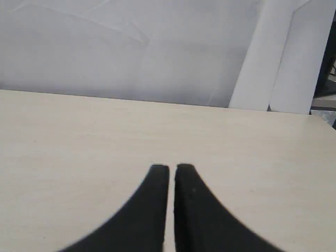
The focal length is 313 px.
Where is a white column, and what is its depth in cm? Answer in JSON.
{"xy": [278, 56], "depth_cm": 72.8}
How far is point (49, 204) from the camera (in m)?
0.386
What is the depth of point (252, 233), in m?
0.070
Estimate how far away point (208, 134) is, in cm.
62.2
